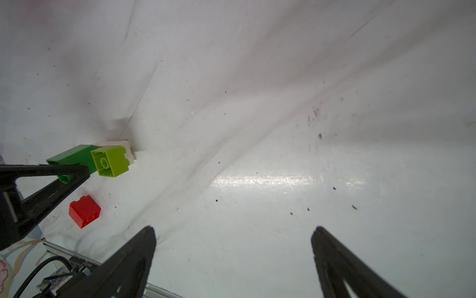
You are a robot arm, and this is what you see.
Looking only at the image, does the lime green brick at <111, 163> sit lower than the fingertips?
No.
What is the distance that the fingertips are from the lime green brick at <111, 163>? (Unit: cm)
roughly 18.4 cm
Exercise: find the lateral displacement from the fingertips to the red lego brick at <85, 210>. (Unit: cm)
Roughly 28.2 cm left.
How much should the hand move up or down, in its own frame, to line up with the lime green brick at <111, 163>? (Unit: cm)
It's 2.2 cm down in the gripper's frame.
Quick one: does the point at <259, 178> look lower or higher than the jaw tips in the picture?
In the picture, the point at <259, 178> appears higher than the jaw tips.
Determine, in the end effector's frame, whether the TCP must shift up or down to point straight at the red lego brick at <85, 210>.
Go down.
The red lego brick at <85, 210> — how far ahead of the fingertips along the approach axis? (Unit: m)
Still 0.164 m.
